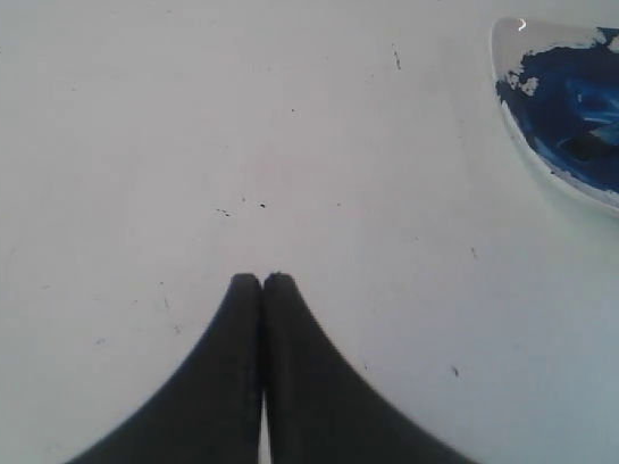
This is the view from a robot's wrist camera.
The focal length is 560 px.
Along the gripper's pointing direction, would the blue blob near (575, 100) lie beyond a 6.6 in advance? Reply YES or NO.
YES.
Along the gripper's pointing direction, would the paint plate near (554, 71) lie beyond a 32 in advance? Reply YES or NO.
NO.
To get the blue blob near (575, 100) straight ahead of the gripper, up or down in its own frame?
It's down.
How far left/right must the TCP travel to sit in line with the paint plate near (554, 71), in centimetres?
That's 22.7 cm to the right.
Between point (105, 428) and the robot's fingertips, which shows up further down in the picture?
In the picture, point (105, 428) appears further down.
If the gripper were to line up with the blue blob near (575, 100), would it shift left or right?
Right.
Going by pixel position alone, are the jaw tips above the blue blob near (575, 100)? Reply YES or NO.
NO.
